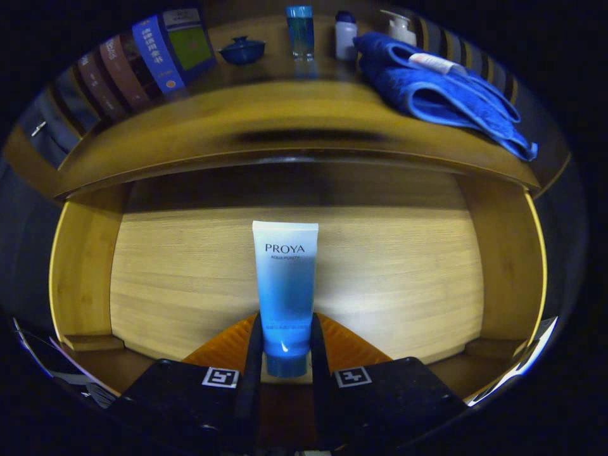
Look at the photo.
Q: point column 303, row 107 further from lens than point column 432, row 175
Write 1 for yes and 0 for no.
A: 0
Q: Which one is closer up, point column 344, row 158 or point column 210, row 94? Answer in a sentence.
A: For point column 344, row 158 versus point column 210, row 94, closer to the camera is point column 344, row 158.
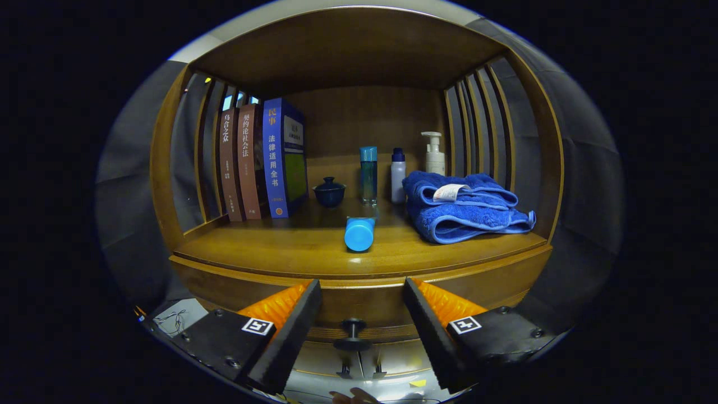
Q: point column 230, row 154 further from lens than point column 475, row 203
Write 1 for yes and 0 for no.
A: 1
Q: Which one is closer up, point column 412, row 293 or point column 464, row 232? Answer in a sentence.
A: For point column 412, row 293 versus point column 464, row 232, closer to the camera is point column 412, row 293.
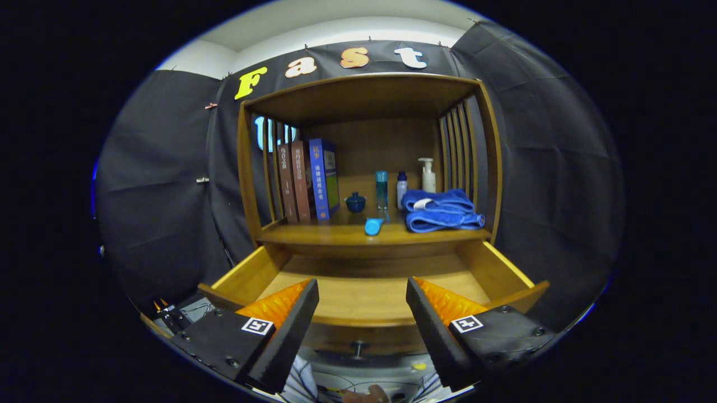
Q: point column 410, row 84 further from lens than point column 488, row 317
Write 1 for yes and 0 for no.
A: 1
Q: Which one is closer up, point column 273, row 120 or point column 381, row 84? Answer in a sentence.
A: For point column 273, row 120 versus point column 381, row 84, closer to the camera is point column 381, row 84.
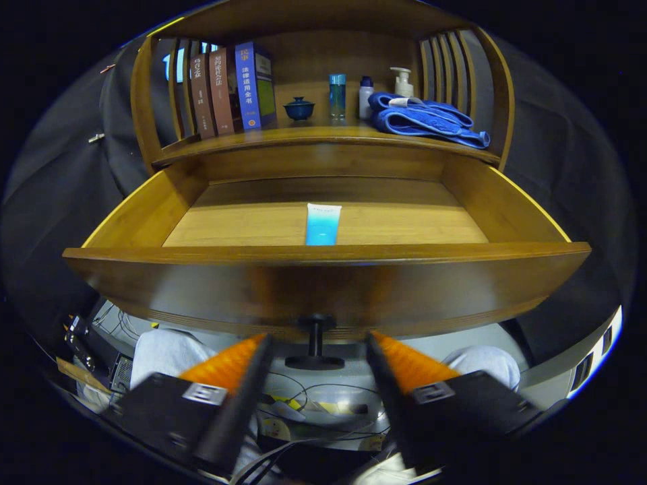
Q: point column 274, row 244 further from lens than point column 373, row 166
Write 1 for yes and 0 for no.
A: 0
Q: Which one is closer up, point column 426, row 105 or point column 463, row 193? Answer in a sentence.
A: For point column 426, row 105 versus point column 463, row 193, closer to the camera is point column 426, row 105.
